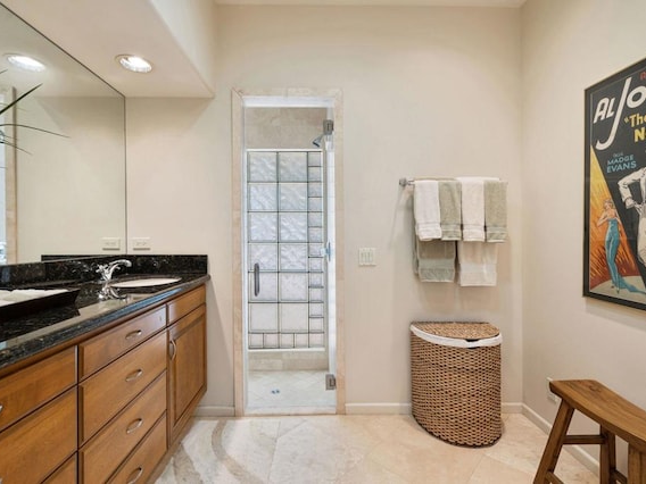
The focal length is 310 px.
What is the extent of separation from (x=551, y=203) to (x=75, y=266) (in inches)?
110

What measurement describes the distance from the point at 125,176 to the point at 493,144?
2481mm

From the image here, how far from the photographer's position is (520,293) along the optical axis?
7.03 feet

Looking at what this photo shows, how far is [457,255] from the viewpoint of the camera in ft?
6.77

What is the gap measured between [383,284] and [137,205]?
5.72 feet

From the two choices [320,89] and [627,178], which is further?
[320,89]

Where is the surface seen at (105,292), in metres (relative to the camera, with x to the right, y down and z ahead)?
(-0.99, 0.23, 1.39)

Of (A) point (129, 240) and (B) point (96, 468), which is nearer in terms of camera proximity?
(B) point (96, 468)

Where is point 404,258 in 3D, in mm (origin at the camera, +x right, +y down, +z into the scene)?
(547, 111, 2118)

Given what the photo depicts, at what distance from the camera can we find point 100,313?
102 centimetres

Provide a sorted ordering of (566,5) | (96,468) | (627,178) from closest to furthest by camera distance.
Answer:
(96,468)
(627,178)
(566,5)

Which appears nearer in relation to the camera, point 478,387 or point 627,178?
point 627,178

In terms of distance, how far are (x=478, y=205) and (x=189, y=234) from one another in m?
1.88

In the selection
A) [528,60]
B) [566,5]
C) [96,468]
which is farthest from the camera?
[528,60]

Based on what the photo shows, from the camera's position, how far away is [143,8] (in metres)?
1.24

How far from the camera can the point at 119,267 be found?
6.60ft

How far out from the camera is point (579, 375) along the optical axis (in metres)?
1.69

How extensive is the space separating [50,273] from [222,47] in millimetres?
1710

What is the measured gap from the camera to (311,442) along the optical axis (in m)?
1.83

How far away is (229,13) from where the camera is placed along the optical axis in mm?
2068

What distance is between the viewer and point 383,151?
2110 mm

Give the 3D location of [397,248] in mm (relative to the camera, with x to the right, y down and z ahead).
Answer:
(501, 42, 2117)

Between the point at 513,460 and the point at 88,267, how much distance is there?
8.63 ft
